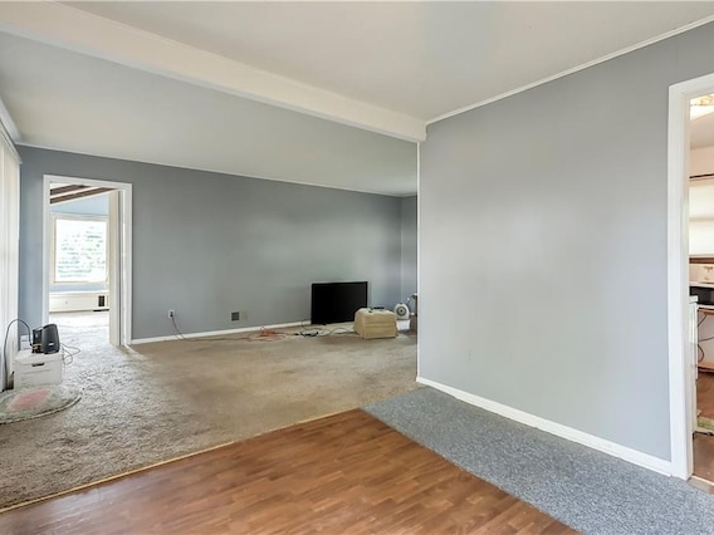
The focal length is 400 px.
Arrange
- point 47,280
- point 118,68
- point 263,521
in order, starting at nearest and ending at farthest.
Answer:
1. point 263,521
2. point 118,68
3. point 47,280

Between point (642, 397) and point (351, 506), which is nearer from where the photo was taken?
point (351, 506)

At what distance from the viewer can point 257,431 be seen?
9.07ft

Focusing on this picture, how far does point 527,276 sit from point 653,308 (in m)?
0.80

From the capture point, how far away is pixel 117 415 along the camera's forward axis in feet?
9.93

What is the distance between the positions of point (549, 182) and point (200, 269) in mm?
4999

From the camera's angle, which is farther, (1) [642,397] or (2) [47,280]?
(2) [47,280]

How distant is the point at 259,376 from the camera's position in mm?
4047

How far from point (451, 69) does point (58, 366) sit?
14.1 ft

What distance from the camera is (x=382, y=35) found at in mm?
2214

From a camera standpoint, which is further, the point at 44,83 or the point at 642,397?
the point at 44,83

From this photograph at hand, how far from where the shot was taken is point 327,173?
6.25 metres

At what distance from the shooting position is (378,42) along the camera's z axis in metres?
2.28

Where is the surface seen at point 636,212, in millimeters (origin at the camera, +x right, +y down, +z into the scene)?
(1654, -323, 2310)

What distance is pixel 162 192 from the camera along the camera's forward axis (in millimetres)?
5719

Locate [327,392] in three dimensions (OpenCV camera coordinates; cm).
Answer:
(-26, 112, 355)

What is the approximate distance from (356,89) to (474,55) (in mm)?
912

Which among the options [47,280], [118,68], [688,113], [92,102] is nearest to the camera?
[688,113]

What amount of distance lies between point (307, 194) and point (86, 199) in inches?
216

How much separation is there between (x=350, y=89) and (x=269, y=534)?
2.81 meters

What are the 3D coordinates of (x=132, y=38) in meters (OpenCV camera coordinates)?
(-1.23, -1.26, 2.21)

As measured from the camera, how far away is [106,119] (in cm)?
382

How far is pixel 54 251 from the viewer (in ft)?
29.7
